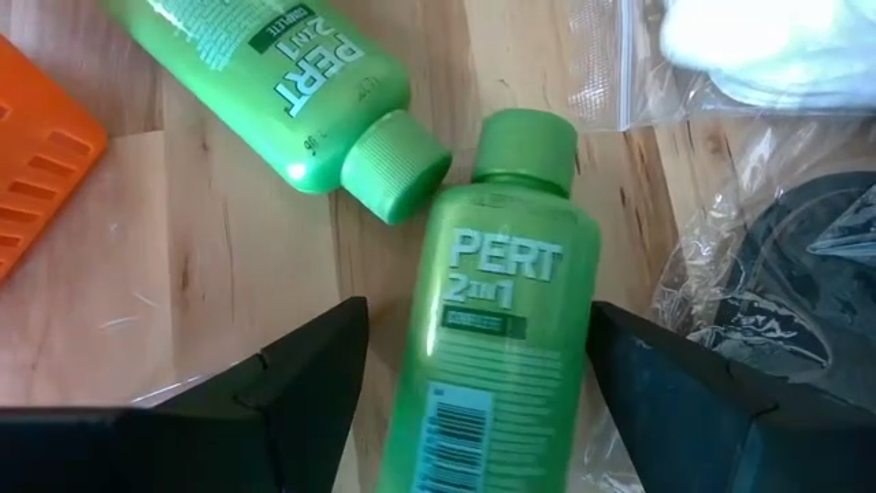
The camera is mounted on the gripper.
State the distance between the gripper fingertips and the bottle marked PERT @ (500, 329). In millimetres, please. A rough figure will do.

32 millimeters

